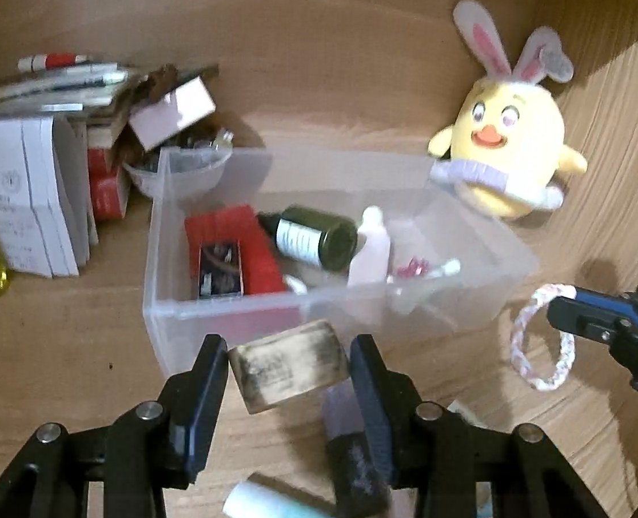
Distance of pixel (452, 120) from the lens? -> 45.1 centimeters
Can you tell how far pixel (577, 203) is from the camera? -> 37.0 centimeters
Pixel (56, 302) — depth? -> 21.0 centimeters
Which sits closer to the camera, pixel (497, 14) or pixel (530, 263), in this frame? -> pixel (530, 263)
